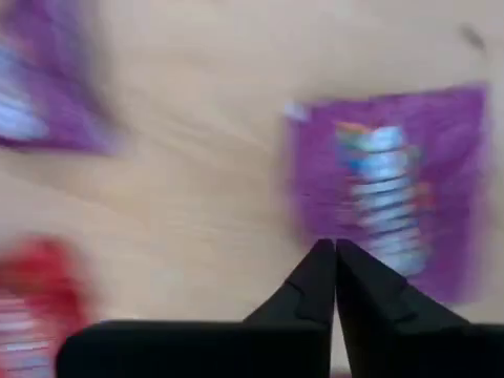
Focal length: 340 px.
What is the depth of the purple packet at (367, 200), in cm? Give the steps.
Physical size ≈ 6.9 cm
Edge pixels: (294, 206), (481, 192)
Size in the image = √((481 − 294)² + (206 − 192)²) = 188 px
Depth = focal length × physical size ÷ size in the image = 340 × 6.9 ÷ 188 = 12.5 cm
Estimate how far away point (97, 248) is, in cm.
15.4
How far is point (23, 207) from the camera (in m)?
0.154
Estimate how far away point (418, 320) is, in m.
0.058
